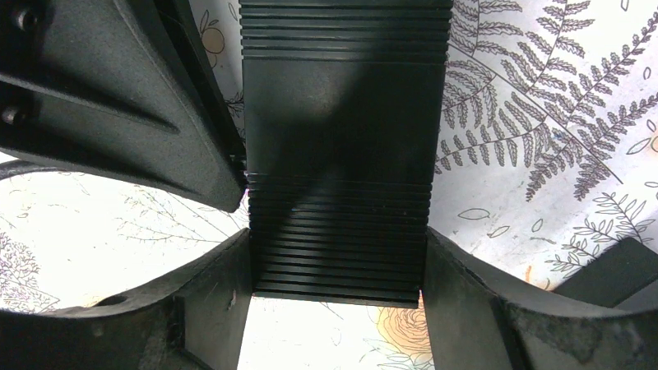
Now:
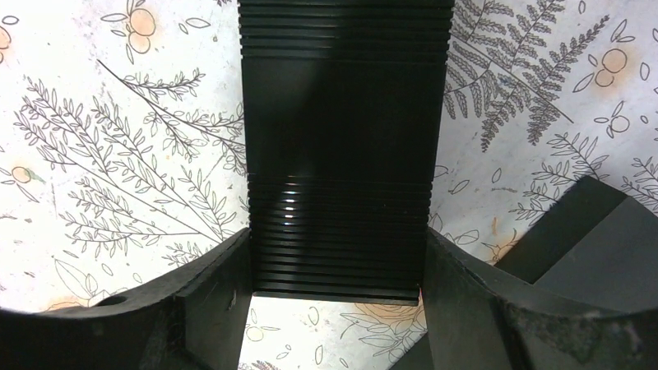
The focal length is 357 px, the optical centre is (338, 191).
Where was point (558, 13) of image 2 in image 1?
[621, 76]
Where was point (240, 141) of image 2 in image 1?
hidden
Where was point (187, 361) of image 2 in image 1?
on the gripper
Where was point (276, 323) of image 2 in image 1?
[298, 339]
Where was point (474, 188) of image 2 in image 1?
[513, 235]
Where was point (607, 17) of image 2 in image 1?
out of view
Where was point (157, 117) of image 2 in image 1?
hidden
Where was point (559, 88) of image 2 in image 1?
[613, 148]
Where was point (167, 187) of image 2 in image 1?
hidden
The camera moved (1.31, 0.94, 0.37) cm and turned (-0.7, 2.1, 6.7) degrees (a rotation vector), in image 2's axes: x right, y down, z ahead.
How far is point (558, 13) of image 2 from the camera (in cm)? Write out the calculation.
Same point in image 1: (621, 76)
Lens distortion: small
Corrected for the turn = (621, 76) rotated by (0.7, -2.1, -6.7) degrees = (586, 44)
Parallax in y = 44 - 13 = 31 px
Pixels from centre = 44 - 191 = -147 px
Depth = (focal length * move down - pixels from centre * move ahead) / parallax = (357 * 0.94 - (-147) * 0.37) / 31 = (335.58 - (-54.39)) / 31 = 389.97 / 31 = 12.6 cm
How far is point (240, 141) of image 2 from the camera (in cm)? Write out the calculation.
Same point in image 1: hidden, so can't triangulate
Depth ≈ 14.9 cm
